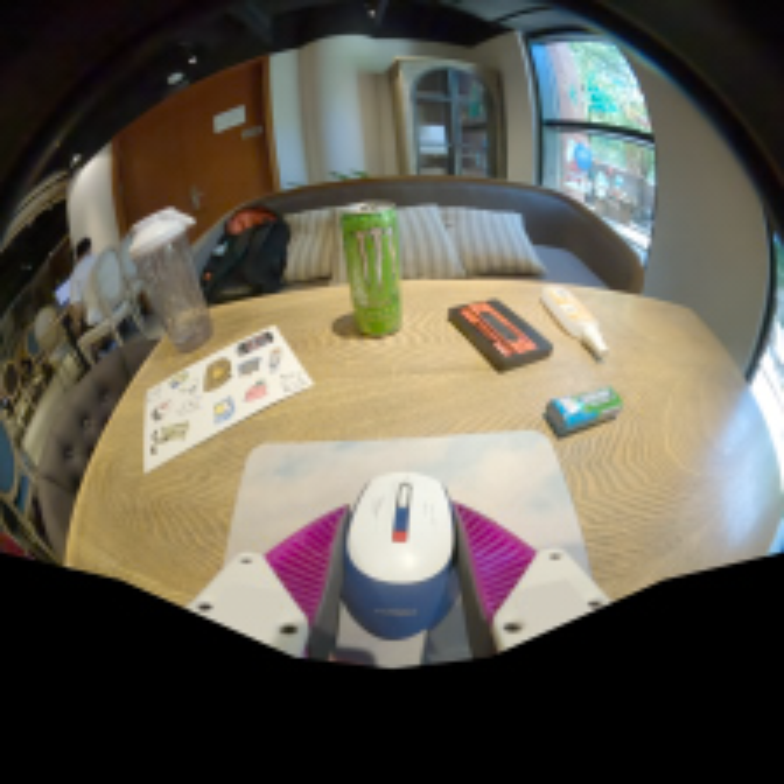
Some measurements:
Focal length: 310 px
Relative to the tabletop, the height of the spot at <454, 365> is 0.0 centimetres.
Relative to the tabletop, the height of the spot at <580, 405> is 2.0 centimetres.
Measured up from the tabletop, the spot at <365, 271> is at 8.6 centimetres.
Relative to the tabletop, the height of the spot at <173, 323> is 5.4 centimetres.
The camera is 20.8 centimetres above the tabletop.
